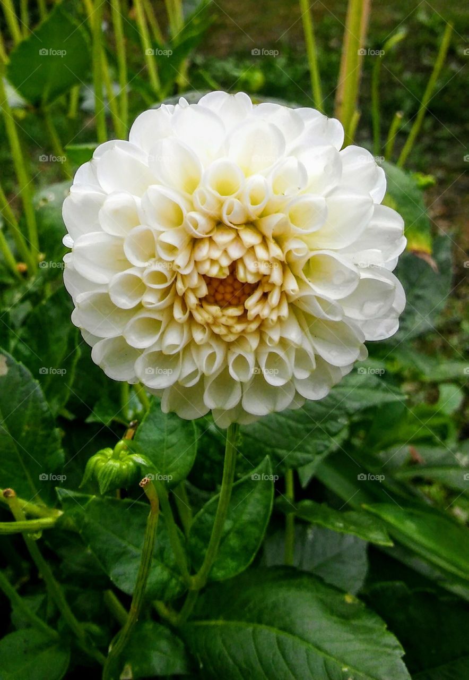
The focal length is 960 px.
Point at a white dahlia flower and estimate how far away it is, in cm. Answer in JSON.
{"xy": [231, 255], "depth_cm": 27.4}
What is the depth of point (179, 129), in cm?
27.6
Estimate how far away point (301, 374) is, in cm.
27.8
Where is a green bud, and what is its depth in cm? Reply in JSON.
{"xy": [114, 468], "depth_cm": 27.5}
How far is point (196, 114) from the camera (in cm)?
27.5
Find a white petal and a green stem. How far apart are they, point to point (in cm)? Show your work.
White petal: pixel (362, 172), depth ≈ 27.7 cm
Green stem: pixel (220, 507), depth ≈ 29.7 cm
Gap in the image plane ≈ 10.9 cm
Depth gap = 29.7 − 27.7 = 2.0 cm
Distance = √(gap in the image plane² + depth gap²) = √(10.9² + 2.0²) = 11.1 cm
